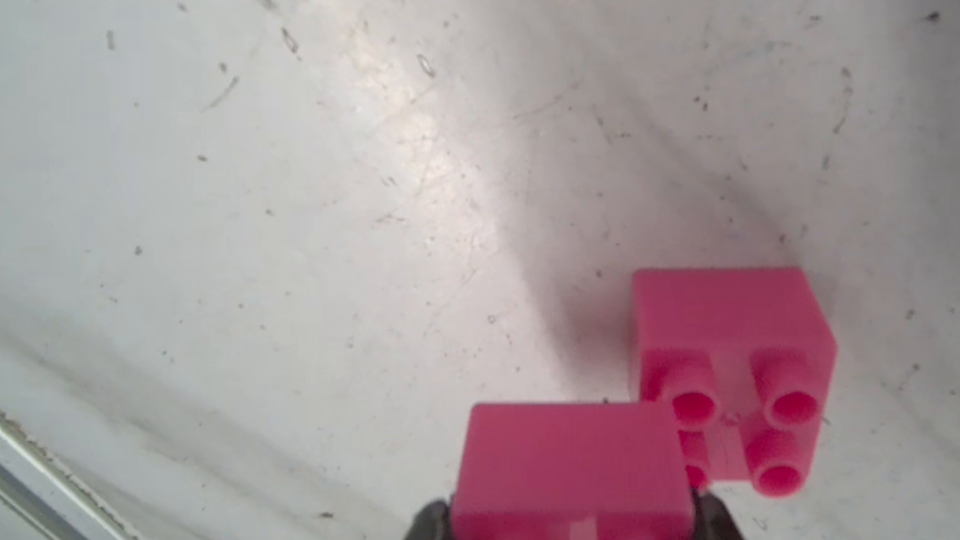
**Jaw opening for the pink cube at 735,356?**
Somewhere near 1.3 inches.

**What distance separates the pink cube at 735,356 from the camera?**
Approximately 4.1 inches.

